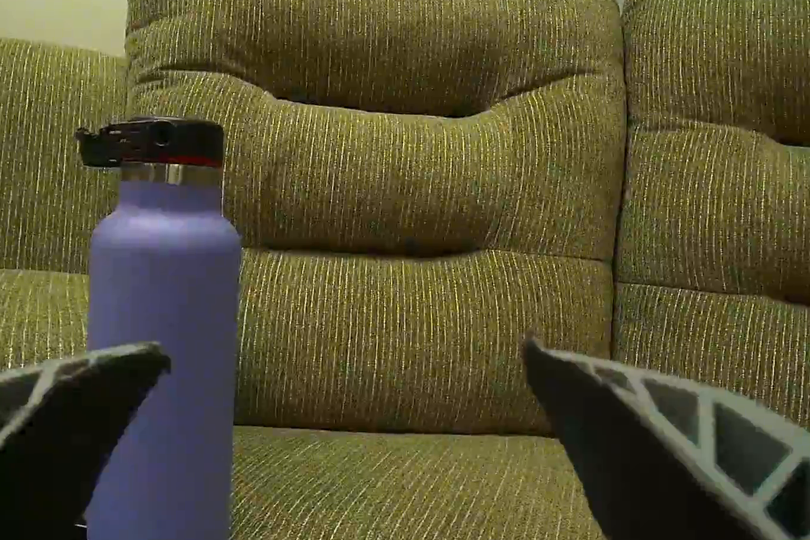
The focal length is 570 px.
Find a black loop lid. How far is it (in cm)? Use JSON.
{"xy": [143, 140], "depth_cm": 26.0}
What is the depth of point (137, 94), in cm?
76.9
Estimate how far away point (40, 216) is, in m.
0.723
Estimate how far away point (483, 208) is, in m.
0.708
